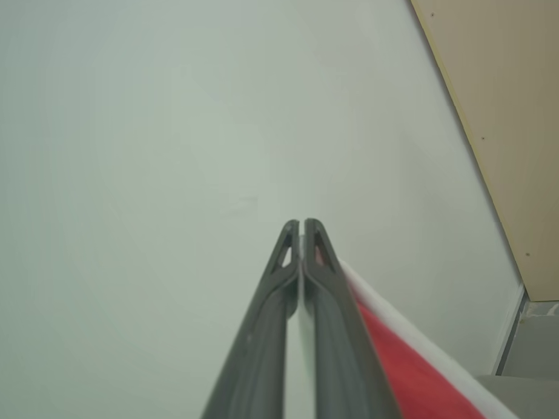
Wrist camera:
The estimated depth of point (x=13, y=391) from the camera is 282 millimeters.
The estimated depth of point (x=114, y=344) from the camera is 332 millimeters.
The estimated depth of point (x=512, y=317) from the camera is 970 millimeters.
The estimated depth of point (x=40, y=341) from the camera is 300 millimeters.
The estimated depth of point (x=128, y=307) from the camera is 344 millimeters.
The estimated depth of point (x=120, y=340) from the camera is 335 millimeters.
